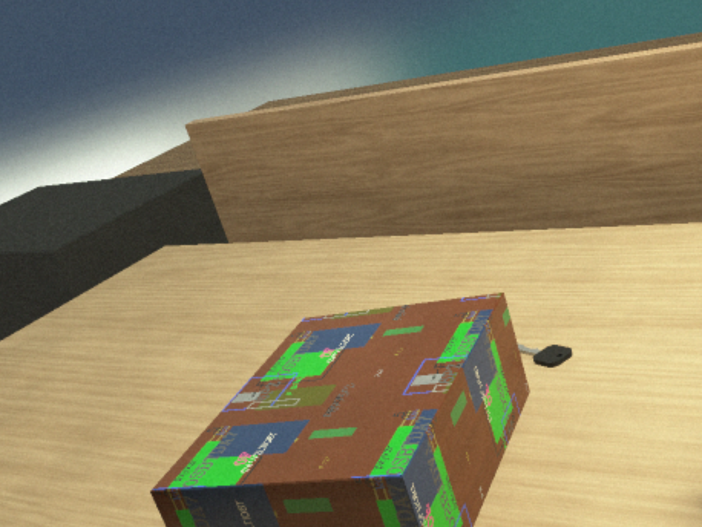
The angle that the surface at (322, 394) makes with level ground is 0 deg.
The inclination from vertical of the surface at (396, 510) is 0 deg.
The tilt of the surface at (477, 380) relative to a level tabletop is 90 deg.
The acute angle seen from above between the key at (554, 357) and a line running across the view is 54 deg.
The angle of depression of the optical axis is 18 deg.
